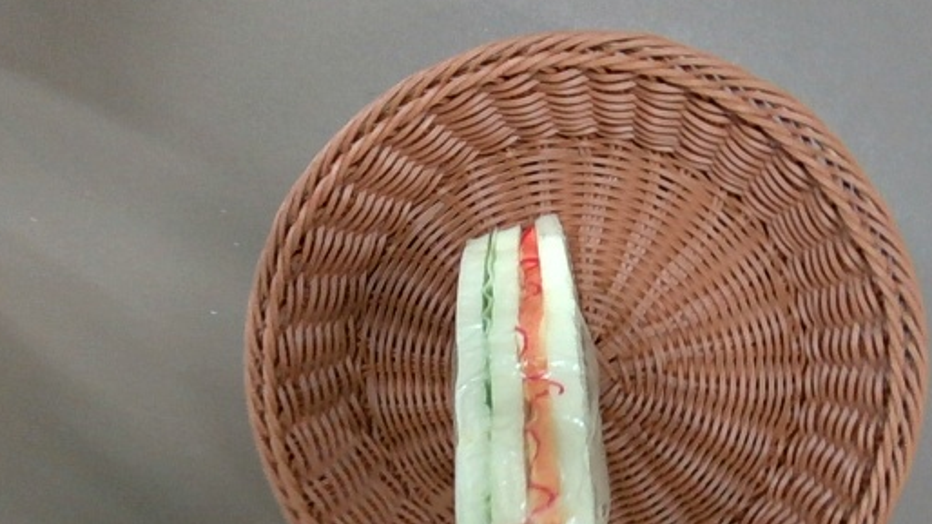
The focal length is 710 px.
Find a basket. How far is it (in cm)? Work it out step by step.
Location: (749, 294)
Edges: (278, 496), (893, 222)
Apparent span = sqrt((893 - 278)**2 + (496 - 222)**2) = 673 px
Physical span ~ 29.0 cm
Distance = focal length * physical span / apparent span = 710 * 29.0 / 673 = 30.6 cm
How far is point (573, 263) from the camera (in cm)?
32.8
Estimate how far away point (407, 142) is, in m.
0.297
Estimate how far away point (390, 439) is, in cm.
35.9
